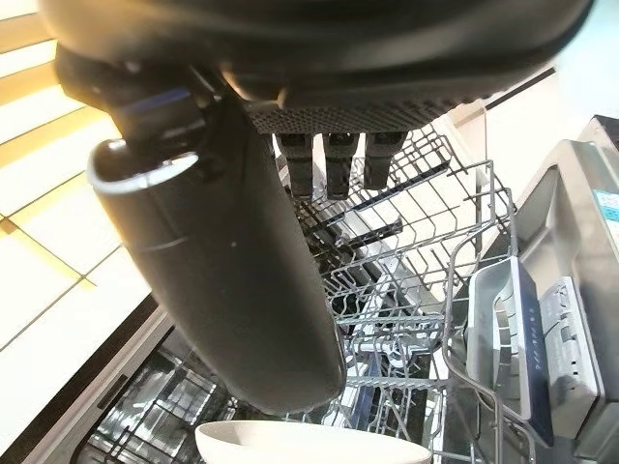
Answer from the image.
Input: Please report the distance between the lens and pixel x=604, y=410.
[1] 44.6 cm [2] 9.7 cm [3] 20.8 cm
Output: 3
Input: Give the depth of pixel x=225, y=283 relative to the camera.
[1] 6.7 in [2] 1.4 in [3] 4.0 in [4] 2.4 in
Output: 4
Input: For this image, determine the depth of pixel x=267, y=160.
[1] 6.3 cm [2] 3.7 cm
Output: 1
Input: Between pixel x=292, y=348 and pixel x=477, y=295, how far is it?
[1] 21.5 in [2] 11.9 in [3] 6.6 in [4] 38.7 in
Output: 2
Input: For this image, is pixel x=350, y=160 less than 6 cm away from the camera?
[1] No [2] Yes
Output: 1
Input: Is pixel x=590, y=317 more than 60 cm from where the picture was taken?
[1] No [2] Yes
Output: 1
